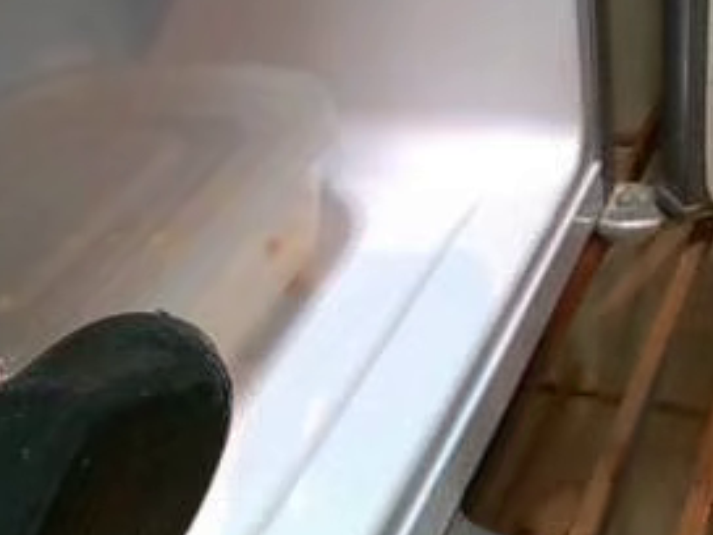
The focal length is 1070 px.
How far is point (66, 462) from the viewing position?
70 mm

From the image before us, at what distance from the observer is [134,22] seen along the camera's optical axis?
0.439 metres

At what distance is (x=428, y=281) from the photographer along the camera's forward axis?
35.9cm

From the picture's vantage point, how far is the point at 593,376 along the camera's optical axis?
0.374m

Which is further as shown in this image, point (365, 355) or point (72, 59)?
point (72, 59)

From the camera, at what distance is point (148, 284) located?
0.955ft

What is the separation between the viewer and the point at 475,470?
333 millimetres

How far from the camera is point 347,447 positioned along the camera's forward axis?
30.2 centimetres

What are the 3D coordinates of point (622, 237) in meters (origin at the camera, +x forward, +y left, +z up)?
(0.428, -0.108, 0.012)

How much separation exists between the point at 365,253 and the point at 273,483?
107mm

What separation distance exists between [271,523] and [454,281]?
112 mm

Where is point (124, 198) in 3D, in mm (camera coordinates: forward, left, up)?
(325, 69, 21)

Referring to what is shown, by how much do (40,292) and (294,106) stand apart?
4.34 inches

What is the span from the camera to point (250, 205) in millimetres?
326

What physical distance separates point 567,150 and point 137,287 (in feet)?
0.618

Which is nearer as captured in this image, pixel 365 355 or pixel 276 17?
pixel 365 355

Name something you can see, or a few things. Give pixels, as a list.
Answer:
- clear lidded container (11,271)

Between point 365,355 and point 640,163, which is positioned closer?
point 365,355
